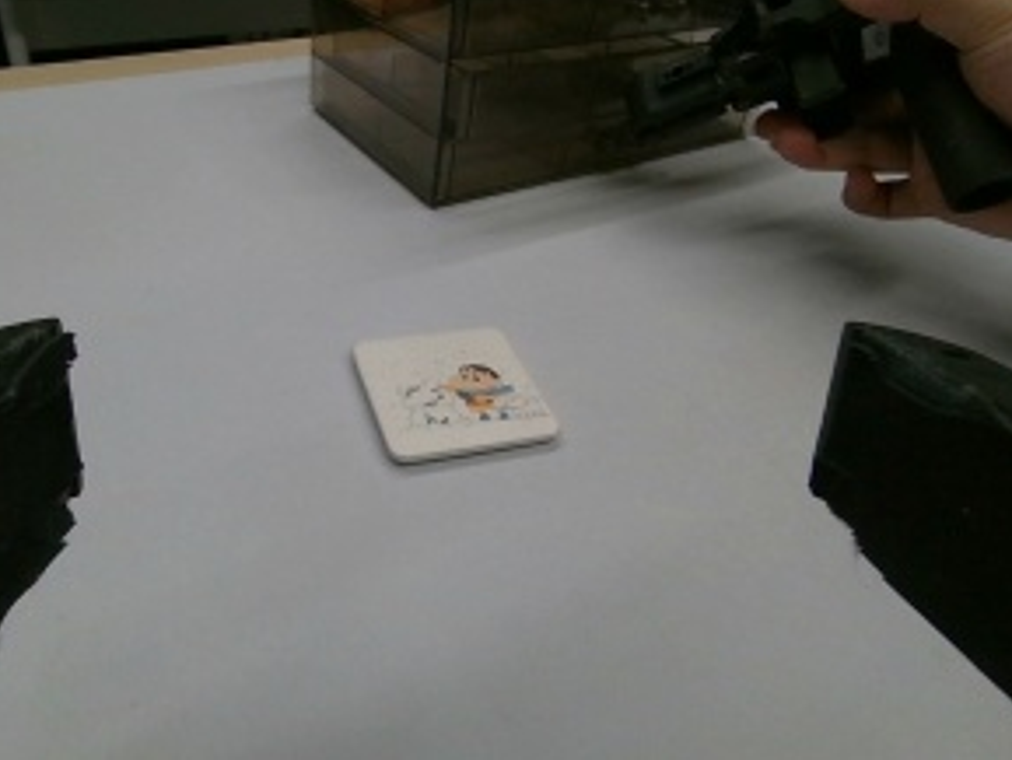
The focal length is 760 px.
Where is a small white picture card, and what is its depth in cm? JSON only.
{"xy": [449, 387], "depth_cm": 25.6}
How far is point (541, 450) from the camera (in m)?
0.244
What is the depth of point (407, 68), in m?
0.349
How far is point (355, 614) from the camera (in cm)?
19.4
